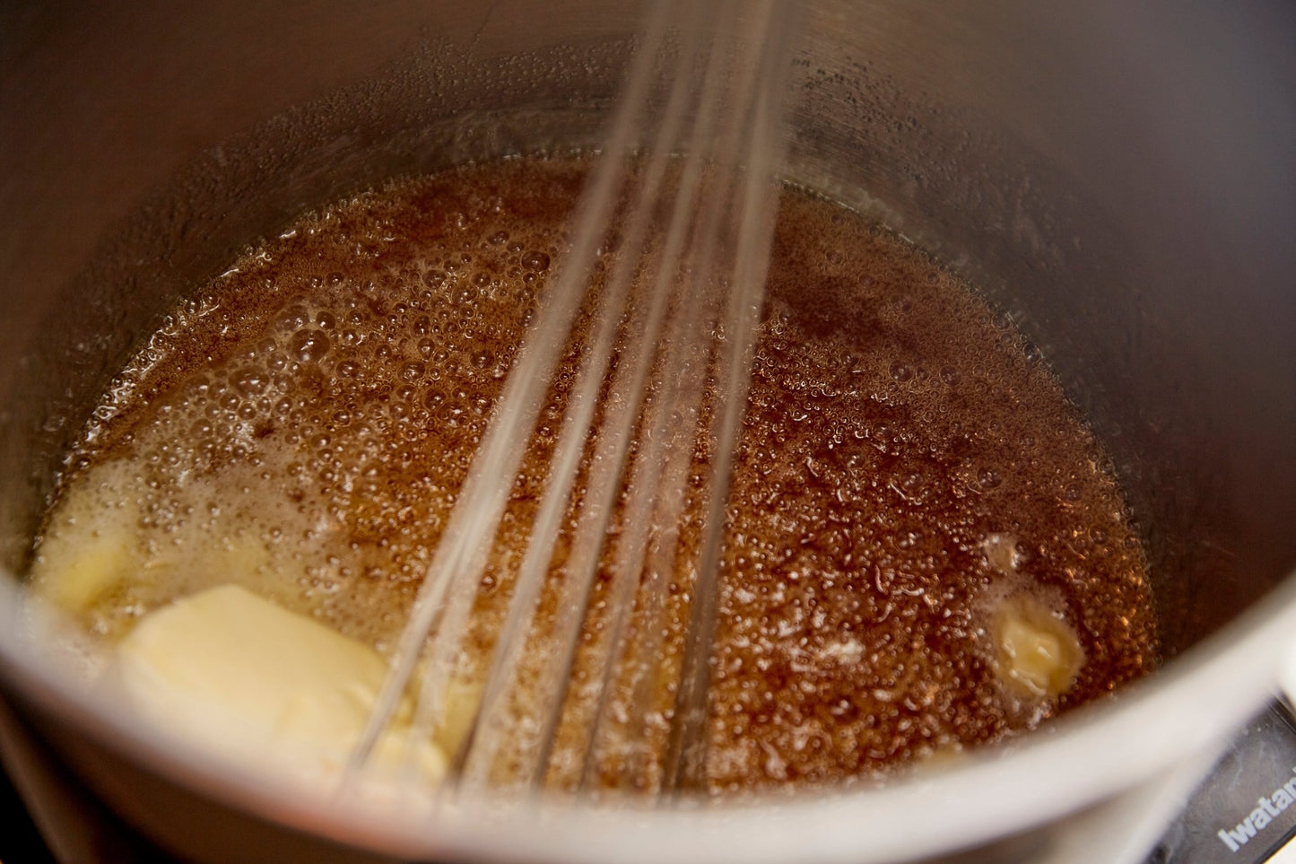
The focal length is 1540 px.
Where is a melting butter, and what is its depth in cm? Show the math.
Position in the image: (264, 686)
Opposite edges: (126, 637), (442, 751)
Size in the image = √((442 − 126)² + (751 − 637)²) = 336 px
Real size ≈ 5.2 cm
Distance = focal length × real size ÷ size in the image = 1540 × 5.2 ÷ 336 = 23.8 cm
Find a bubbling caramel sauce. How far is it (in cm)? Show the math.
Position in the image: (832, 493)
Opposite edges: (109, 392), (1143, 563)
Size in the image = √((1143 − 109)² + (563 − 392)²) = 1048 px
Real size ≈ 19.4 cm
Distance = focal length × real size ÷ size in the image = 1540 × 19.4 ÷ 1048 = 28.5 cm
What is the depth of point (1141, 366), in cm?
29.0
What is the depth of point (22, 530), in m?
0.28
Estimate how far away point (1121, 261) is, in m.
0.29
